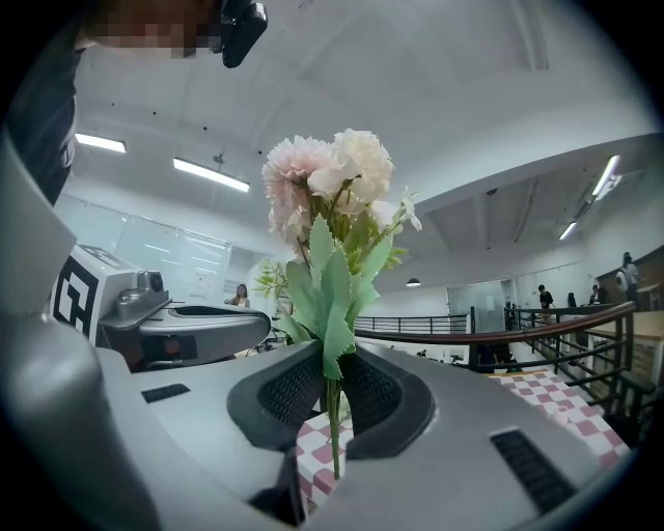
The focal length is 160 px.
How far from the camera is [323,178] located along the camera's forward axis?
101 mm

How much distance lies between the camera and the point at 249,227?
3.484 m

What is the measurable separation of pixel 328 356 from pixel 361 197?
10.8 centimetres

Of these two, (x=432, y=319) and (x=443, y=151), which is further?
(x=432, y=319)

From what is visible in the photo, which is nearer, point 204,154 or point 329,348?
point 329,348

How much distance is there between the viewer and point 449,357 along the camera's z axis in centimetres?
492.2

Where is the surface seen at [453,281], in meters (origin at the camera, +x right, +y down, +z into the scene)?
(4.805, 0.679, 5.324)

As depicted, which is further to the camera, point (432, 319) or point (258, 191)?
point (432, 319)

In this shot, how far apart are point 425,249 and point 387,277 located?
2.376 m

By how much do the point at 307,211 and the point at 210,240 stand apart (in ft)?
12.600

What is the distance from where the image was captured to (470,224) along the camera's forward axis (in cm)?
368.9

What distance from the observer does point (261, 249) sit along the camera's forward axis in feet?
11.701

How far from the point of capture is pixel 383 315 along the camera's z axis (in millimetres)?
7331

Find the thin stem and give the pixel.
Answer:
(333, 421)

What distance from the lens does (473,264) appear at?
15.708ft

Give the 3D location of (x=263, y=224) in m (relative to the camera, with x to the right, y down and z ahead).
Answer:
(-1.774, -1.015, 3.712)

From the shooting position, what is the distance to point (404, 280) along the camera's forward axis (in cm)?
678.2

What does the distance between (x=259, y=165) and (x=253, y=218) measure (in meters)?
1.337
